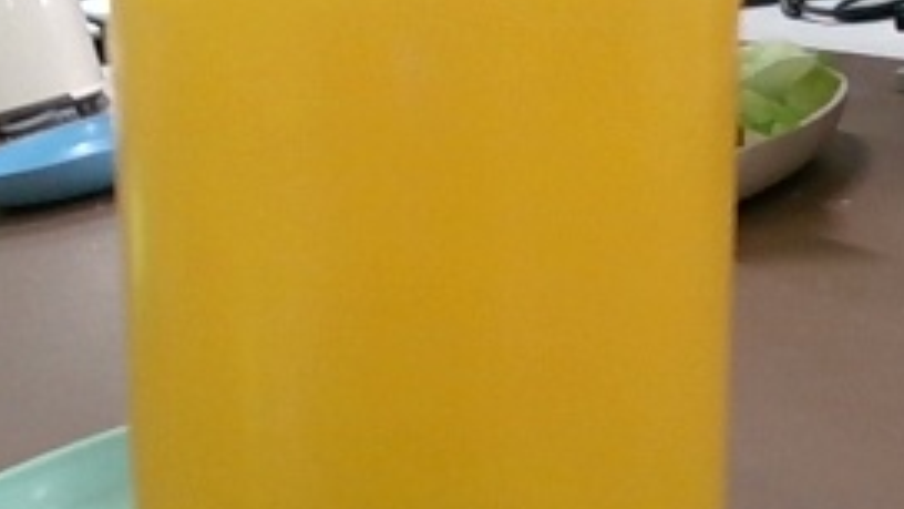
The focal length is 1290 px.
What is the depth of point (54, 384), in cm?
44.9
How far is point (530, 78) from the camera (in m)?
0.08
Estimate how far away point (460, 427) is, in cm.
8.0
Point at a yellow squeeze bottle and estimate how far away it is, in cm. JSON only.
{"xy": [430, 91], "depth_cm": 7.8}
